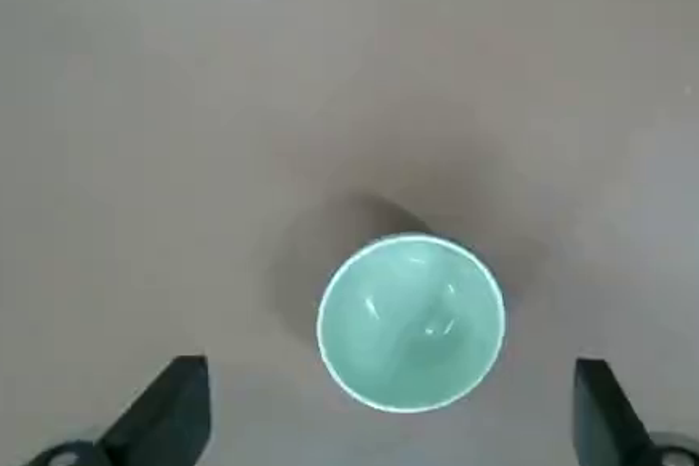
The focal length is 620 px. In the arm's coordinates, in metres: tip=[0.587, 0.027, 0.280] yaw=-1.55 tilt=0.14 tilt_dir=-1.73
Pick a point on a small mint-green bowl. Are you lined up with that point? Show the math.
Small mint-green bowl: pixel (413, 324)
Where the gripper would land: (366, 177)
Error right in the picture ≈ 0.031 m
Error up in the picture ≈ -0.103 m
Picture right, in the arm's axes = (cos(yaw), sin(yaw)) = (cos(-1.55), sin(-1.55)) = (0.021, -1.000)
Picture up, in the arm's axes = (-sin(yaw), cos(yaw)) = (1.000, 0.021)
Move = error right · picture right + error up · picture up = 0.031 · (0.021, -1.000) + (-0.103) · (1.000, 0.021) = (-0.102, -0.033) m
New position = tip + move = (0.587, 0.027) + (-0.102, -0.033) = (0.485, -0.006) m
Length of the move = √((-0.102)² + (-0.033)²) = 0.107 m
Lined up (within 0.02 m)? 0.107 ≥ 0.02, so no
